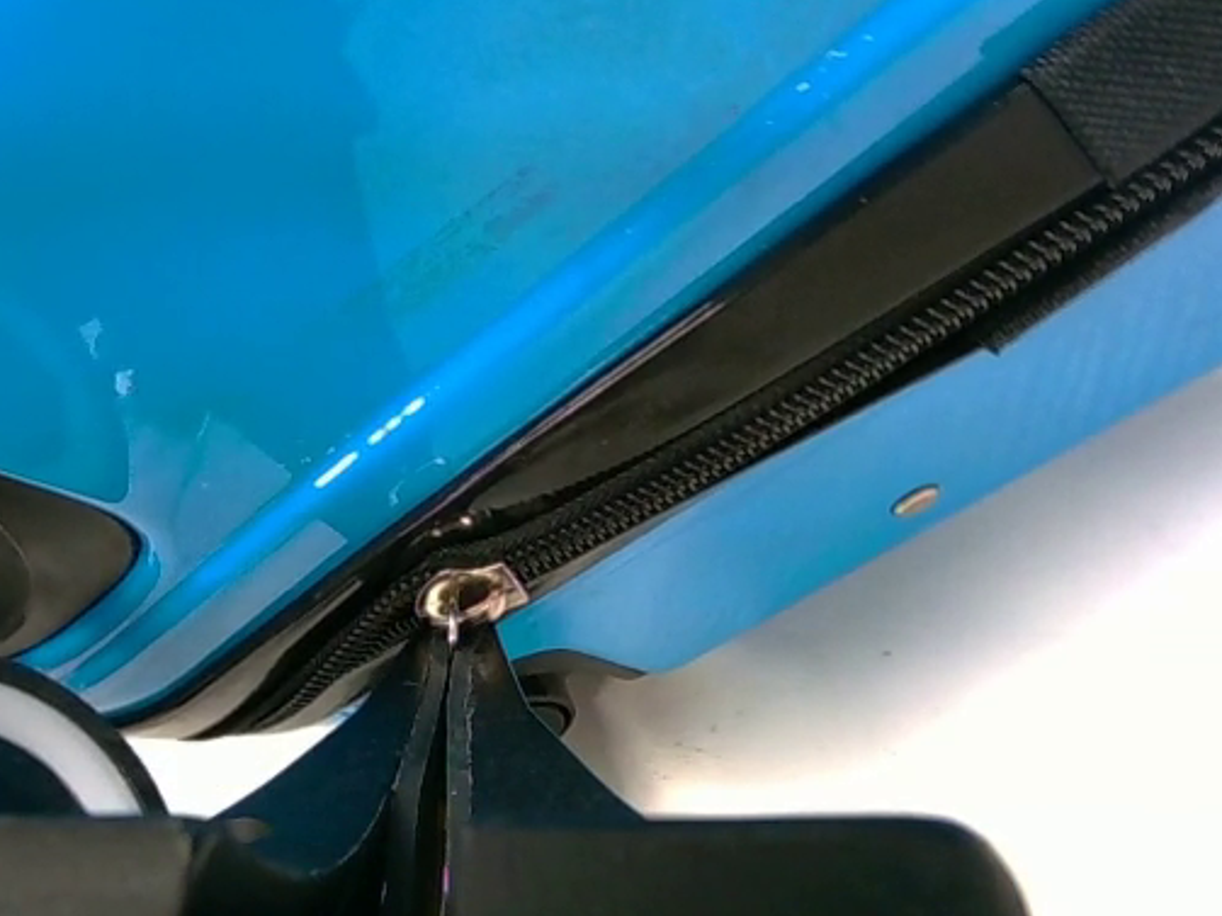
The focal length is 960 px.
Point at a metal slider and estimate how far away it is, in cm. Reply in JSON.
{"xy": [477, 589], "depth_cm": 14.3}
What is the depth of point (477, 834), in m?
0.034
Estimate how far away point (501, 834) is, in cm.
3.4
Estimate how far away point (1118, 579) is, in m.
0.196
